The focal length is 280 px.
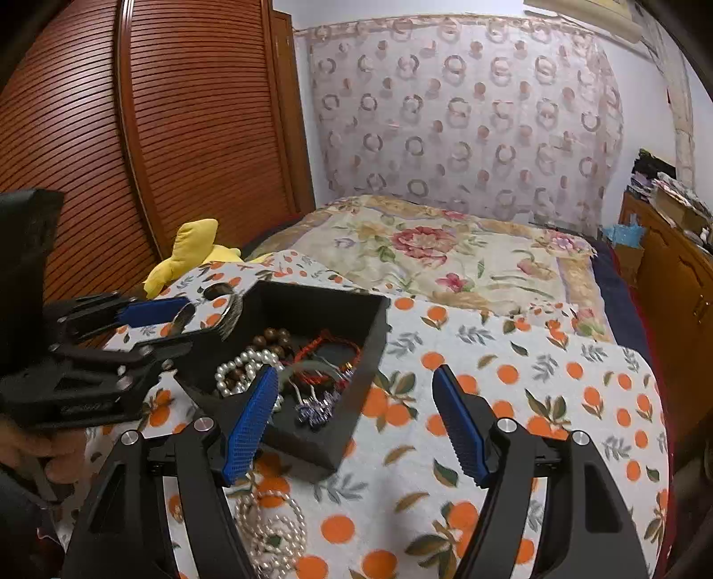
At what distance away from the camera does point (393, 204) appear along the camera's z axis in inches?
51.72

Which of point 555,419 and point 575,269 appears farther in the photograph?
point 575,269

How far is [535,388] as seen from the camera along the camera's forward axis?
19.0 cm

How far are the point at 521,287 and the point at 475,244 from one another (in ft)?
0.987

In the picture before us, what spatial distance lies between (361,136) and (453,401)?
2.140 metres

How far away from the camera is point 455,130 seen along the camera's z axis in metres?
1.514

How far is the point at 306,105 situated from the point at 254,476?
2325mm

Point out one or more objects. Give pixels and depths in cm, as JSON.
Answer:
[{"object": "slatted wooden doors", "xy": [156, 134], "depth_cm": 56.9}]

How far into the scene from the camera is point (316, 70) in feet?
5.152

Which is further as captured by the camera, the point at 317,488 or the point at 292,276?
the point at 292,276

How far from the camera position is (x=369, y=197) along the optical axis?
136.0cm

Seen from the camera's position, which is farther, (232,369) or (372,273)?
(372,273)

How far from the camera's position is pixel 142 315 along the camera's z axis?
154 millimetres

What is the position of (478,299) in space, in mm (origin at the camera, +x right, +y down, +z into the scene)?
(343, -2, 711)

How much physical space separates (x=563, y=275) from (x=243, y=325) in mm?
998

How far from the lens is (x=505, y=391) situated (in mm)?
194

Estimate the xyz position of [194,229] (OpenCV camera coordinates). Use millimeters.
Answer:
(-365, -162, 537)

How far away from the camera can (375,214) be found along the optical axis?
1231 millimetres
